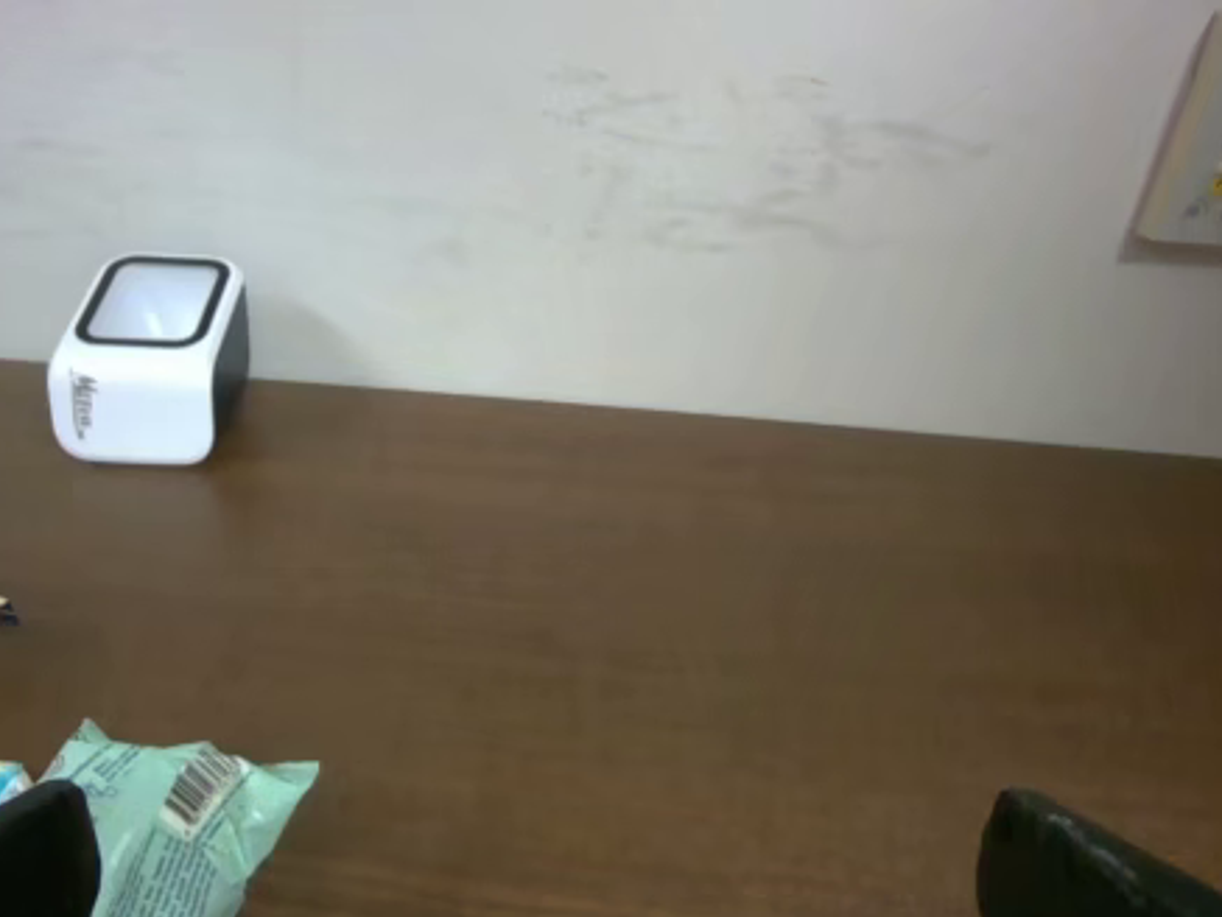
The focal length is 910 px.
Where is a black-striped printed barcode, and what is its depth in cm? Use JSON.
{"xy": [211, 773], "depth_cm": 27.0}
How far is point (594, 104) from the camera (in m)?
0.54
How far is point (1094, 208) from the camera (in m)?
0.55
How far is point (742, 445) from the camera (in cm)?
59.8
